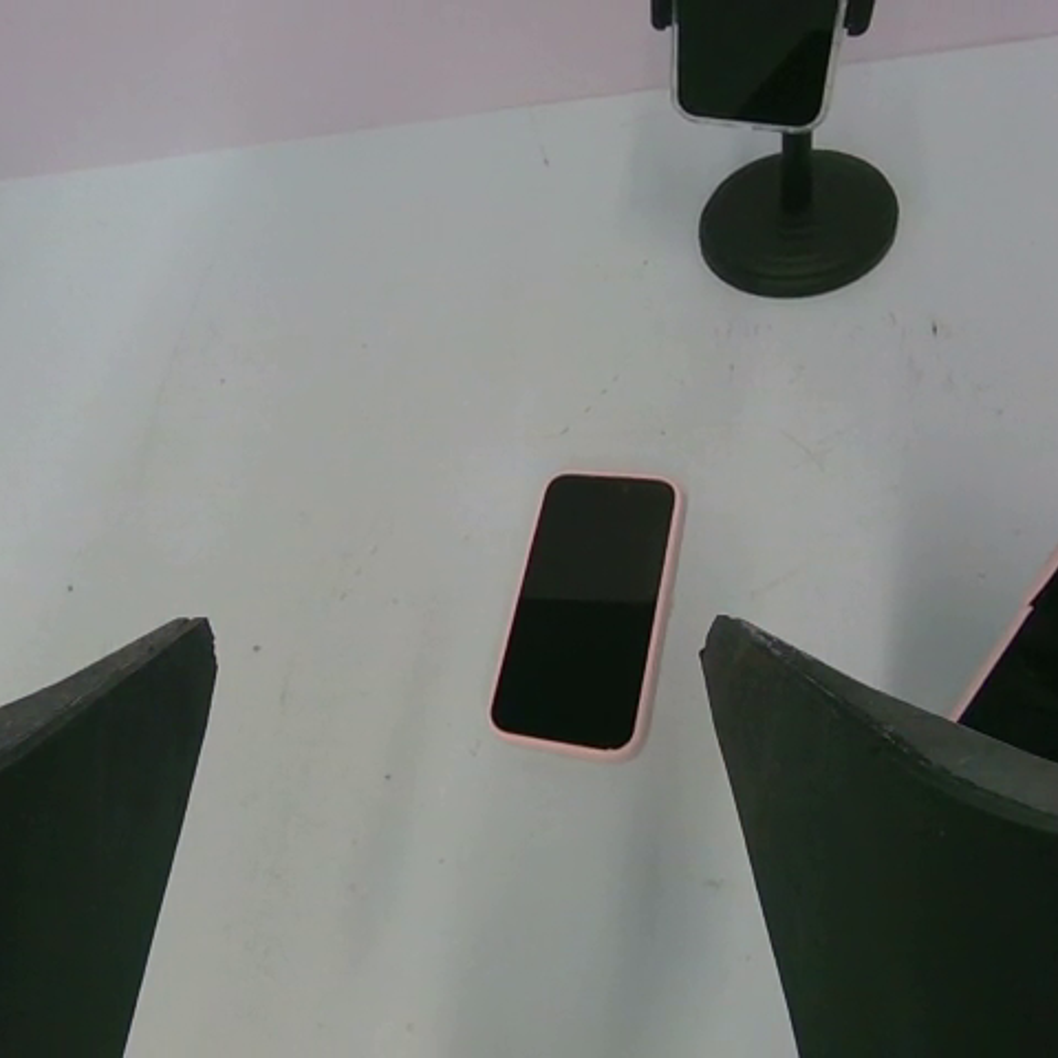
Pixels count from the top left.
the pink case at <627, 750> observed depth	39.0 centimetres
line length the pink case at <627, 750> to the phone at <574, 693>	3.6 centimetres
the phone at <574, 693> range from camera	40.7 centimetres
